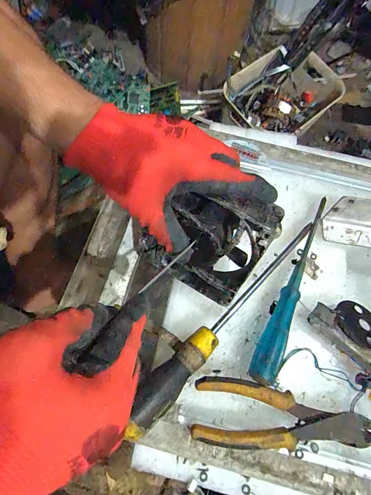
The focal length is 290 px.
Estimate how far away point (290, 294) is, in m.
0.326
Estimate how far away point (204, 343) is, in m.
0.294
